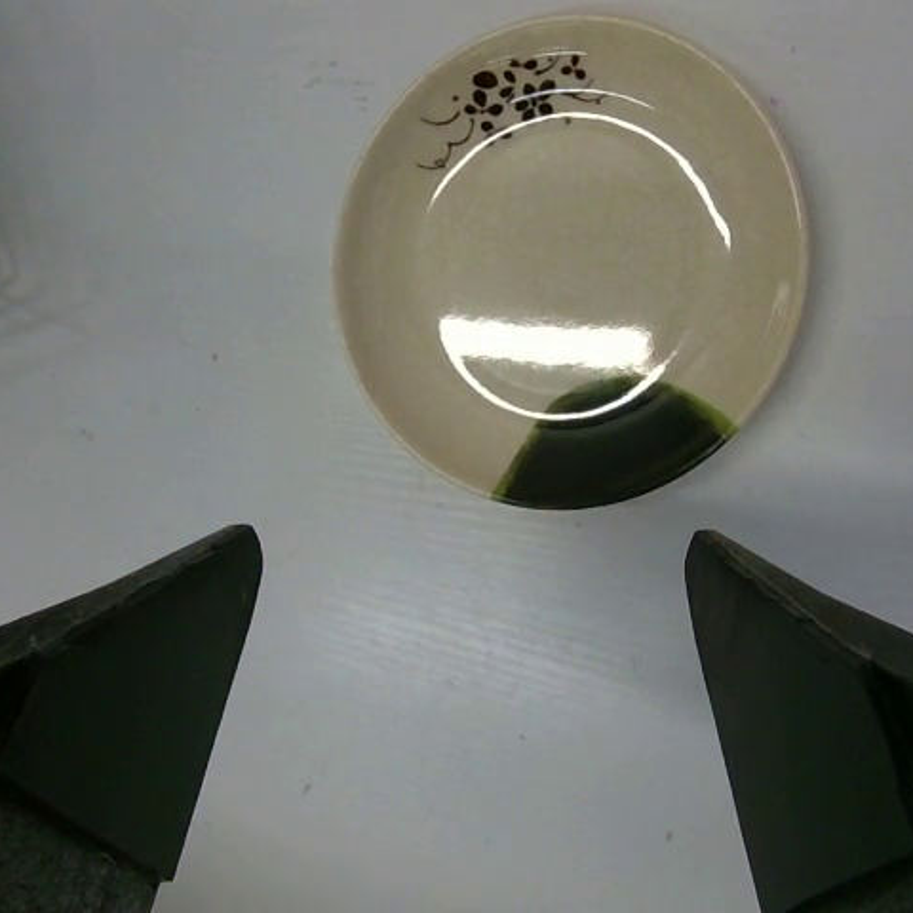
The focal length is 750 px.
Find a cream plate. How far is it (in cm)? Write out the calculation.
Position in the image: (571, 265)
Endpoints: (398, 436), (743, 90)
Apparent size = sqrt((743 - 398)^2 + (436 - 90)^2) = 489 px
True size ≈ 15.2 cm
Depth = focal length * true size / apparent size = 750 * 15.2 / 489 = 23.3 cm
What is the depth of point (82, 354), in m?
0.319
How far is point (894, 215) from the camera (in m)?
0.215
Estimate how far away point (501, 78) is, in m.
0.239
